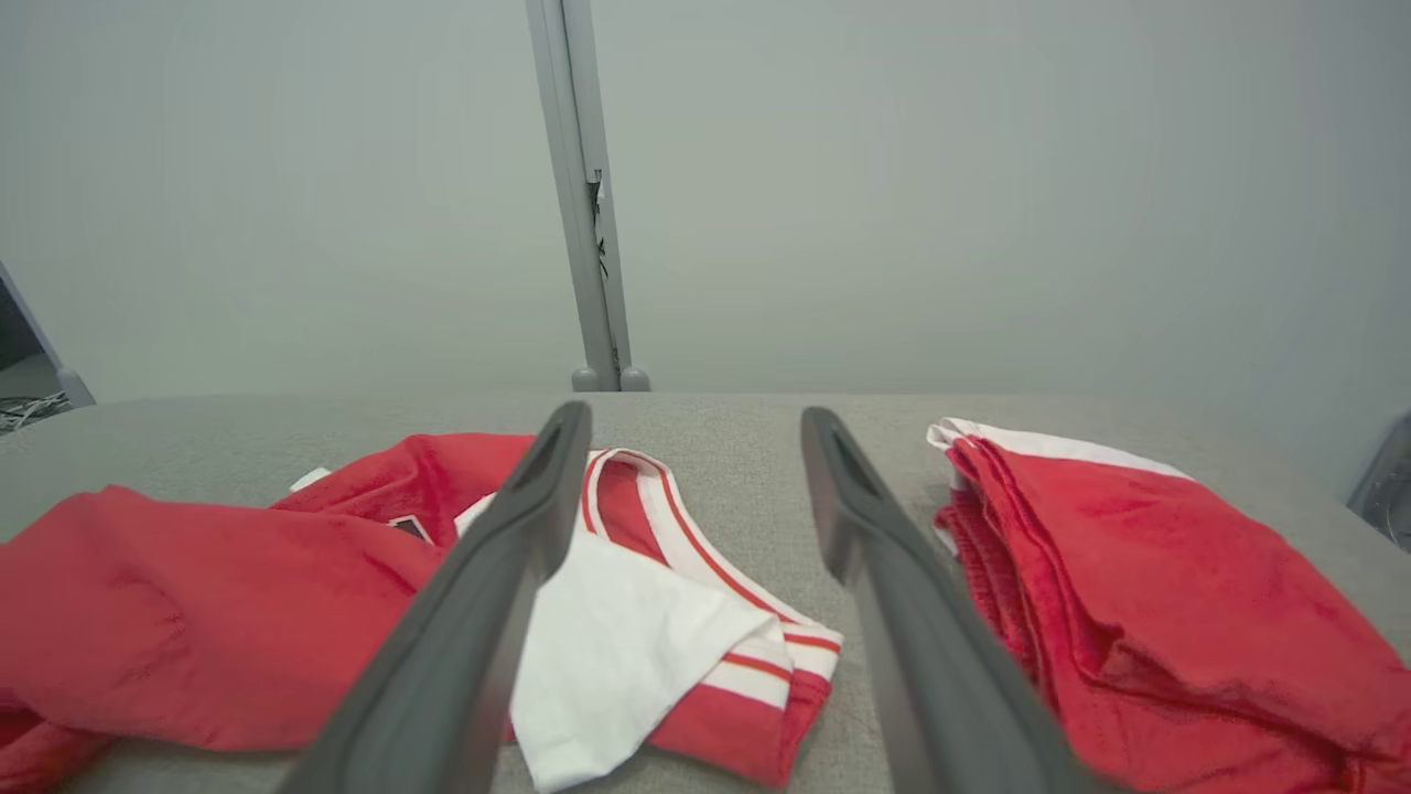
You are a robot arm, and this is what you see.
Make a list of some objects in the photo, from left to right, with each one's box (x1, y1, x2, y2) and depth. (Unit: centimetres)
folded red garment: [0, 434, 840, 793], 19.2 cm
folded red garment: [930, 420, 1411, 794], 16.8 cm

